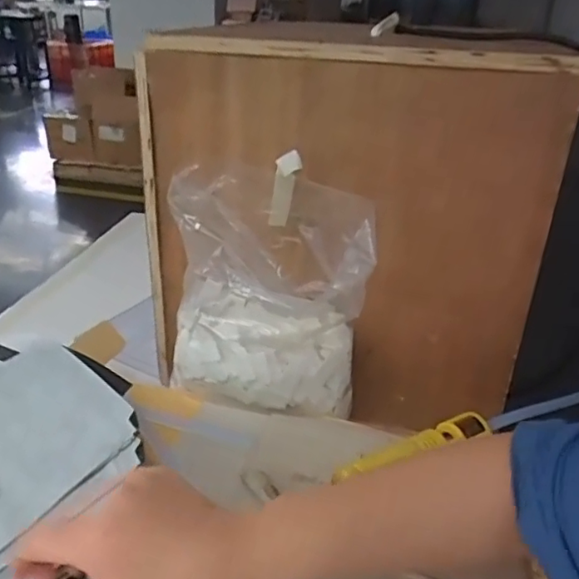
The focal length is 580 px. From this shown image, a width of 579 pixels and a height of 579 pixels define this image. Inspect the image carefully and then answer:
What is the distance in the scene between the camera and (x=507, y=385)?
0.637m

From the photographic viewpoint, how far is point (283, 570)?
0.334m

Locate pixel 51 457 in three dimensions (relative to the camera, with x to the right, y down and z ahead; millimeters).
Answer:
(-173, 122, 420)

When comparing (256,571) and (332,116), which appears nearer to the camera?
(256,571)

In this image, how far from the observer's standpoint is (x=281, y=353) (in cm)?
56.2

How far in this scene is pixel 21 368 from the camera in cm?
45.3

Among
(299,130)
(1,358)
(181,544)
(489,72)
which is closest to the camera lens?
(181,544)

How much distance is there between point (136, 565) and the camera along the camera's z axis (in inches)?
12.52

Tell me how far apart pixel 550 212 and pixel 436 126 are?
0.144 metres

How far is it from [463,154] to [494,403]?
276 millimetres

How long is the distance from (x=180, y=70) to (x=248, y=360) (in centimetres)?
28.2

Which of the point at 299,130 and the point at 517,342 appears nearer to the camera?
the point at 299,130

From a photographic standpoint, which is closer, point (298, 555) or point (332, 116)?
point (298, 555)

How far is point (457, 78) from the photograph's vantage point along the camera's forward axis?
51.1cm

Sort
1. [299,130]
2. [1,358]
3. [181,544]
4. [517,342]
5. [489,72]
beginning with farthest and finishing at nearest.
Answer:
[517,342] > [299,130] > [489,72] > [1,358] > [181,544]

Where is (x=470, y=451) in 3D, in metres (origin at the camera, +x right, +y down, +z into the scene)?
(0.127, 0.114, 0.407)

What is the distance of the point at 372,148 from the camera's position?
0.576 meters

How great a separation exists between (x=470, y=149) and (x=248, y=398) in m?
0.328

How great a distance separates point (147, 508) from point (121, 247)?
671mm

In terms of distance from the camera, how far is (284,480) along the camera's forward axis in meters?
0.526

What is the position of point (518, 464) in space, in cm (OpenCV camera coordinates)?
(15.3, 11.7, 38.8)

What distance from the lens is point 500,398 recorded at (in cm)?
64.2

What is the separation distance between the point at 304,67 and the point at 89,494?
39.7 centimetres
